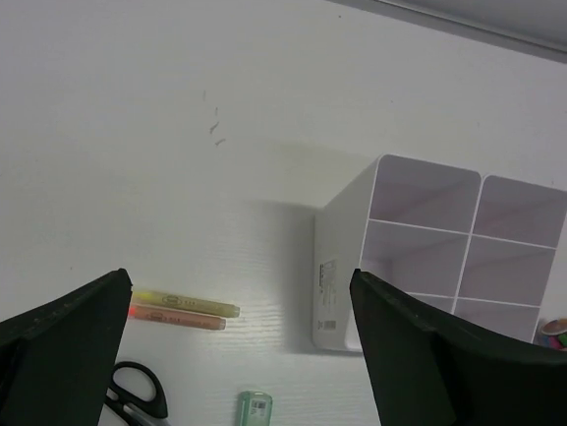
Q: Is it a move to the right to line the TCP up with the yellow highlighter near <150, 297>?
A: nope
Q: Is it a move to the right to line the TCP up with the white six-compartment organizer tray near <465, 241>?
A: yep
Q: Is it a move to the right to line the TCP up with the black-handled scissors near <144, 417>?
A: nope
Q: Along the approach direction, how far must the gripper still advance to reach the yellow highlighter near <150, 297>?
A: 9 cm
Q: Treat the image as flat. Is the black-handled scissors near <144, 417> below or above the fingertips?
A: below
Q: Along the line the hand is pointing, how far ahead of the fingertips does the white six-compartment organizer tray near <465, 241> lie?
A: 12 cm
